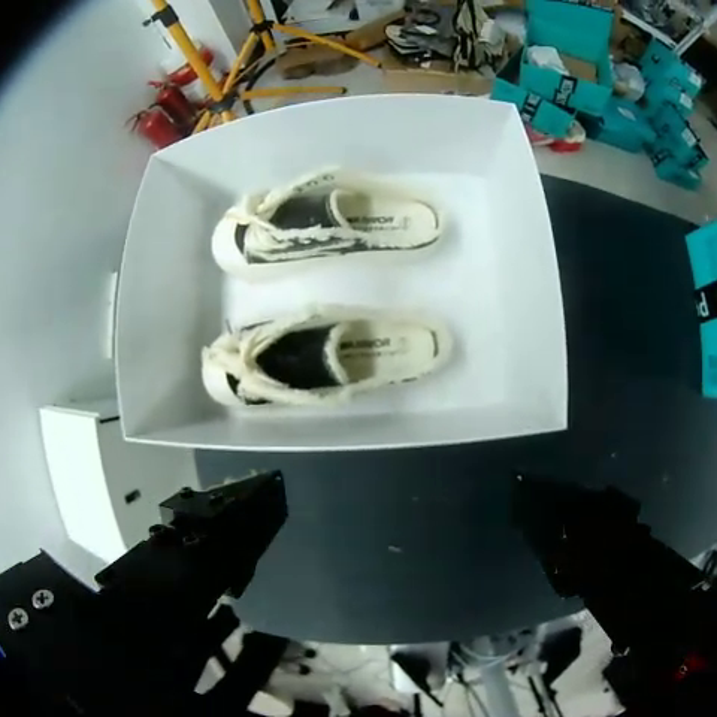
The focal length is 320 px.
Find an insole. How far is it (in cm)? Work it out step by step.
Position in the image: (396, 351)
Edge pixels: (387, 321), (387, 380)
Span in the image = 380 - 321 = 59 px
True span ≈ 5.7 cm
Distance = focal length · true span / span in the image = 320 · 5.7 / 59 = 30.9 cm
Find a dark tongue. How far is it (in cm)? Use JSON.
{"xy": [293, 359], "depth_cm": 27.3}
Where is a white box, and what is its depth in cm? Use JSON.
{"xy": [486, 280], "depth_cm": 33.8}
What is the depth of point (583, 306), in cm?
34.4
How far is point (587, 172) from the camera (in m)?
1.048
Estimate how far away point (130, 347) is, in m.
0.217
